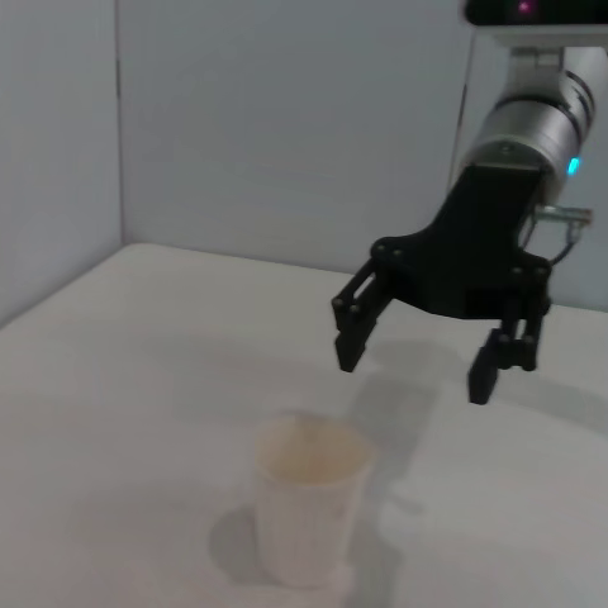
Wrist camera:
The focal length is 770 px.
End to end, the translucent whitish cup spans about 98 mm.
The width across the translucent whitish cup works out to 60 mm.
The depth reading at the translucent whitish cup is 478 mm.
